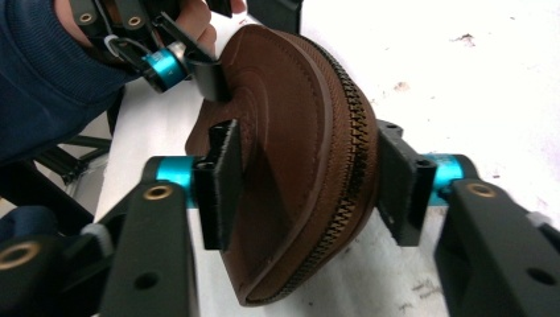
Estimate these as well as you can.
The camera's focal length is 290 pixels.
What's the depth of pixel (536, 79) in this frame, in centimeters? around 13 cm
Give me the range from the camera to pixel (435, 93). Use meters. around 0.15 m
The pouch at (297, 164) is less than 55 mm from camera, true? no
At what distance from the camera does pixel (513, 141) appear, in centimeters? around 12 cm
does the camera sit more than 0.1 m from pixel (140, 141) yes
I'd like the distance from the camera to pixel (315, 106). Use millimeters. around 87 mm
